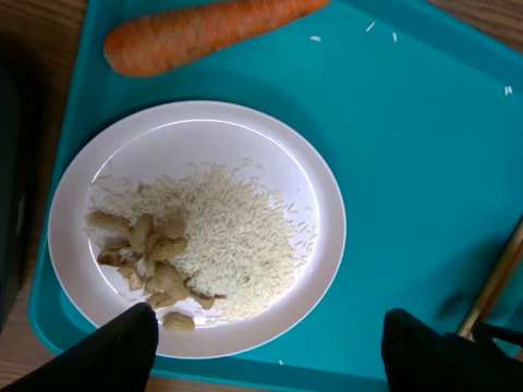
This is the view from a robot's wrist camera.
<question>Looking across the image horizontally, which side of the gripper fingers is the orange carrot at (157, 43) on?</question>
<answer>Left</answer>
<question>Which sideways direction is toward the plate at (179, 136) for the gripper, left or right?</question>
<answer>Left</answer>
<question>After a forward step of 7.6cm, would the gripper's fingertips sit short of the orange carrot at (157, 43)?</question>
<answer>Yes</answer>
